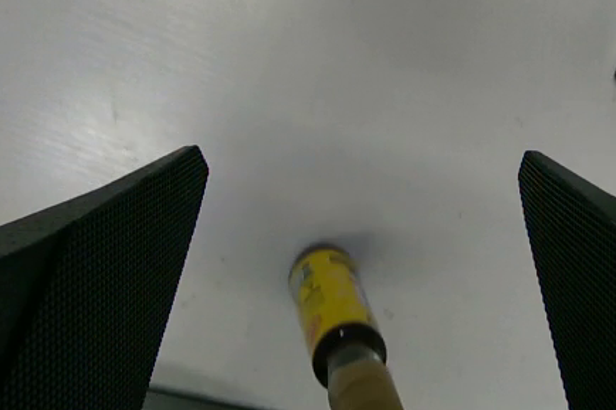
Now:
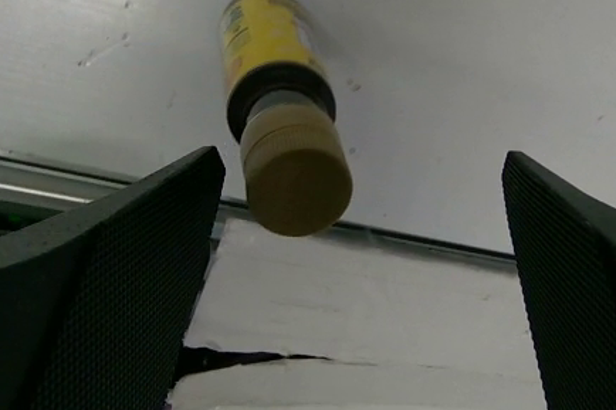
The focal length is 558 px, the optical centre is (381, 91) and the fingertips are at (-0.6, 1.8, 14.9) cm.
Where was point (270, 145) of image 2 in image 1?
[350, 397]
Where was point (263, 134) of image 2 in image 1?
[344, 387]
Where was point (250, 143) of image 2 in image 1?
[336, 393]
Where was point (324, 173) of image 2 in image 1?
out of view
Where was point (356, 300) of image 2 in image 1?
out of view
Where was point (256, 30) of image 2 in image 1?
[327, 290]
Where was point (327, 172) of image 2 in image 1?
out of view
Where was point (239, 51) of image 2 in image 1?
[316, 309]
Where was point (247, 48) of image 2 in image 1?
[323, 308]
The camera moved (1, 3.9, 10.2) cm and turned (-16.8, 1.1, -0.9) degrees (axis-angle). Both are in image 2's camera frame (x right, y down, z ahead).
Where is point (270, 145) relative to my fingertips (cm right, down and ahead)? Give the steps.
In image 1: (350, 397)
Lens distortion: small
Without the rotation = (350, 397) rotated by (16.8, -1.1, 0.9) degrees = (340, 209)
Disparity in x = 340 - 270 = 70 px
Pixels from centre = 340 - 381 = -41 px
Depth = (focal length · move right - pixels from centre · move ahead) / disparity = (558 · 1 - (-41) · 10.2) / 70 = (558 - (-418.2)) / 70 = 976.2 / 70 = 13.9 cm
Right of the camera = (x - centre x) · depth / focal length = (270 - 381) · 13.9 / 558 = -2.8 cm
Down from the camera = (y - centre y) · depth / focal length = (145 - 91) · 13.9 / 558 = 1.3 cm
Offset = (right, down, depth) - fingertips = (-2.8, 1.3, 13.9) - (-0.6, 1.8, 14.9) = (-2.2, -0.5, -1.0) cm
Would closing now pinch that exact spot? maybe
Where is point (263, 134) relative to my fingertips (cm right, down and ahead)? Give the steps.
In image 1: (344, 387)
Lens distortion: small
Without the rotation = (344, 387) rotated by (16.8, -1.1, 0.9) degrees = (334, 201)
Disparity in x = 334 - 263 = 71 px
Pixels from centre = 334 - 381 = -47 px
Depth = (focal length · move right - pixels from centre · move ahead) / disparity = (558 · 1 - (-47) · 10.2) / 71 = (558 - (-479.4)) / 71 = 1037.4 / 71 = 14.6 cm
Right of the camera = (x - centre x) · depth / focal length = (263 - 381) · 14.6 / 558 = -3.1 cm
Down from the camera = (y - centre y) · depth / focal length = (134 - 91) · 14.6 / 558 = 1.1 cm
Offset = (right, down, depth) - fingertips = (-3.1, 1.1, 14.6) - (-0.6, 1.8, 14.9) = (-2.5, -0.7, -0.3) cm
Would closing now pinch that exact spot? maybe
